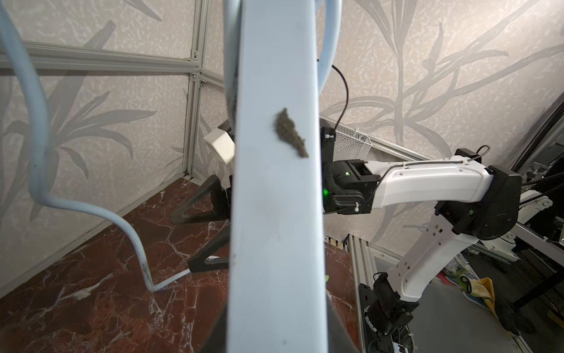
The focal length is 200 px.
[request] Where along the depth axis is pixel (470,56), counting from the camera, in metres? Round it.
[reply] 0.54 metres
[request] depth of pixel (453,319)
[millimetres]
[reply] 649 millimetres
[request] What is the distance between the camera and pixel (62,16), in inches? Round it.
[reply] 13 inches
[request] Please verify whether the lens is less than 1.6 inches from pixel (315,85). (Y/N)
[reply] N
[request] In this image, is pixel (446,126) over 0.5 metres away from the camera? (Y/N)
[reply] Y
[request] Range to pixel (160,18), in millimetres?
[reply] 513 millimetres
